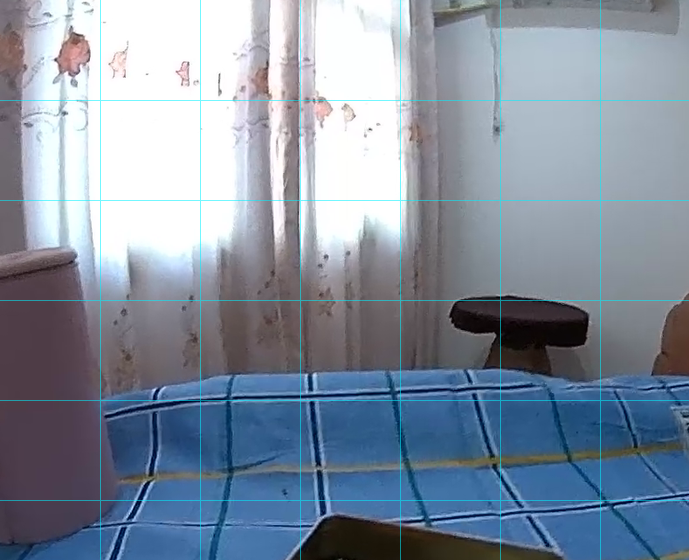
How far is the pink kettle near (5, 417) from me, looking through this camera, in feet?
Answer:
1.0
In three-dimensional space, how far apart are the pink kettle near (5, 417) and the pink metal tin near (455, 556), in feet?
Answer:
1.1
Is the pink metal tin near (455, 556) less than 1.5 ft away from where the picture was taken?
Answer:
yes
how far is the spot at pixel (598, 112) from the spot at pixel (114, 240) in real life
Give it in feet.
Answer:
7.3
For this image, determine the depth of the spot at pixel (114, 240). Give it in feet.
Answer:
3.6
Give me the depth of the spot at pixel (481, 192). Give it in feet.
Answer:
8.6
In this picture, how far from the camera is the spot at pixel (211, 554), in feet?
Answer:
1.0
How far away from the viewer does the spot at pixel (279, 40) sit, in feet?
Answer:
4.9
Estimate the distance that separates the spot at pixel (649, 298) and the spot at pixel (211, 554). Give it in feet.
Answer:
8.2
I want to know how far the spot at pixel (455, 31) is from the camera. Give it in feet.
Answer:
8.5
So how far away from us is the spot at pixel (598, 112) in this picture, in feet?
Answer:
7.6
